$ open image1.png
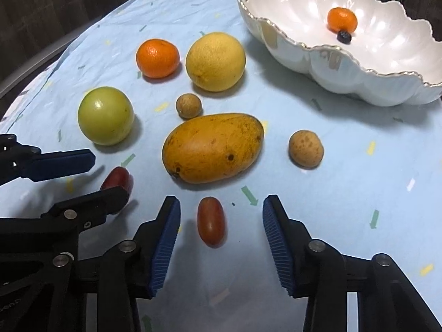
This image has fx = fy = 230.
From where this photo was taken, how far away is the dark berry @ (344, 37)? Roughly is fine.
26 cm
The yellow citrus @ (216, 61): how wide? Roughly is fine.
6 cm
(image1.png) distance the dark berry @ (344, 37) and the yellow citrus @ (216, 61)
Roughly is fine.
20 cm
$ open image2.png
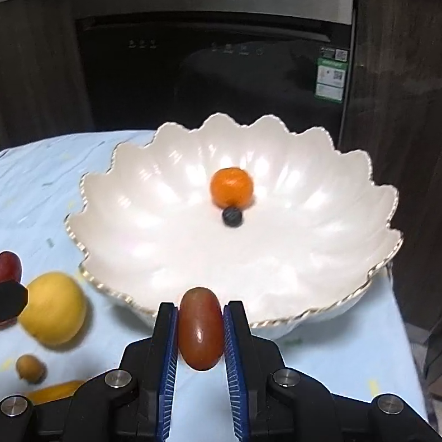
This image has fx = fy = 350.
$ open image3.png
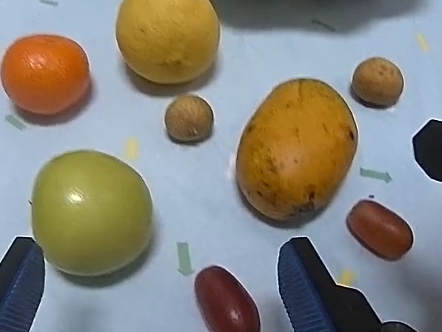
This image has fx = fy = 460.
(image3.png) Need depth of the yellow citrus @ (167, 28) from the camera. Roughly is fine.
21 cm
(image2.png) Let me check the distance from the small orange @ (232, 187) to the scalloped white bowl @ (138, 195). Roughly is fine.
10 cm
